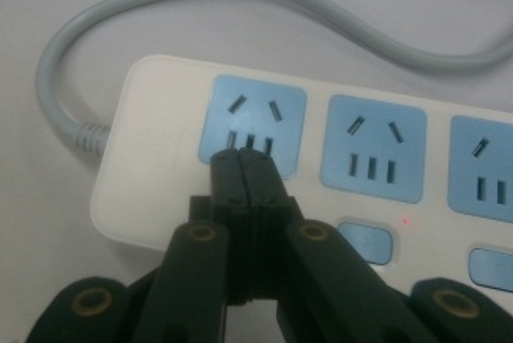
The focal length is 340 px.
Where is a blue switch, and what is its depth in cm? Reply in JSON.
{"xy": [498, 267], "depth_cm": 10.7}
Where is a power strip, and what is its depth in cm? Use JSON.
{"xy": [414, 171], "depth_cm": 11.5}
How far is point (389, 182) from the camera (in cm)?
11.5
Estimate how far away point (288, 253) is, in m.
0.071
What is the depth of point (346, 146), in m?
0.118
